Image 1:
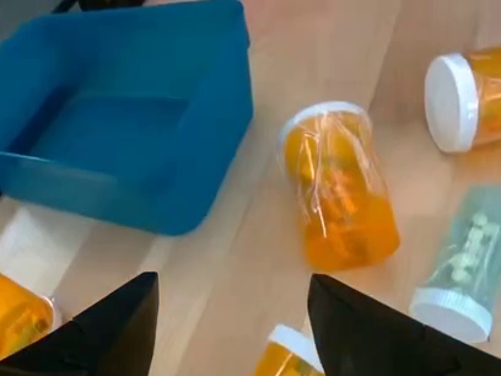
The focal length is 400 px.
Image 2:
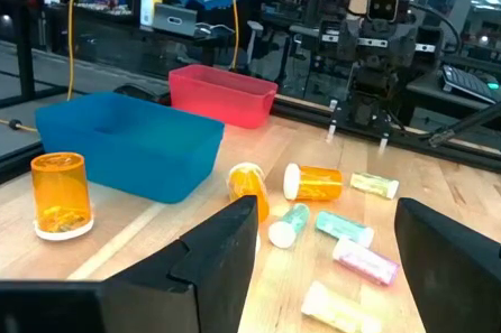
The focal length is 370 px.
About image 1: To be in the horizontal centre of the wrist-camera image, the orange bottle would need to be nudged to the left.
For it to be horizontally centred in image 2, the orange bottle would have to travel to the right.
